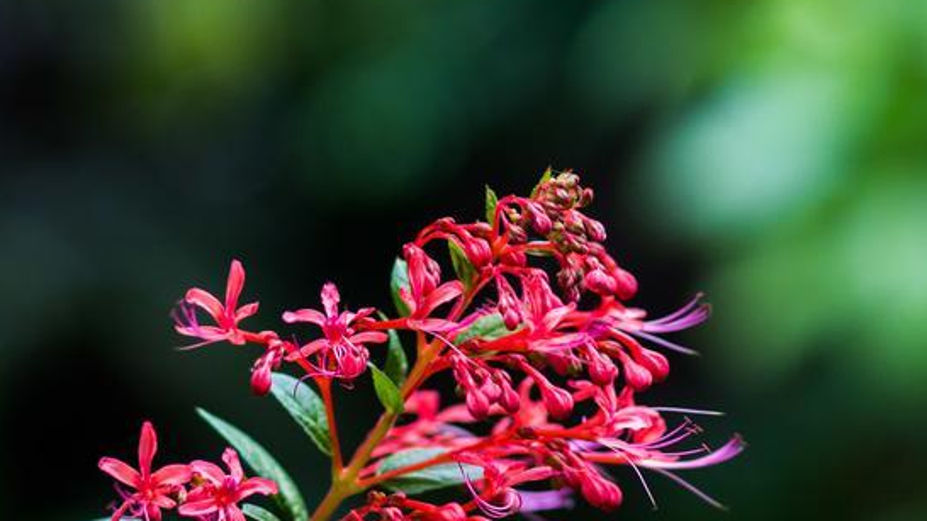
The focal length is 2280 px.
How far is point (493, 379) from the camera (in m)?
0.618
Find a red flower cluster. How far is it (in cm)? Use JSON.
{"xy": [466, 409], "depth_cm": 60.7}
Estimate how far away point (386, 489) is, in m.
0.614
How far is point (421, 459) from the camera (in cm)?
61.2
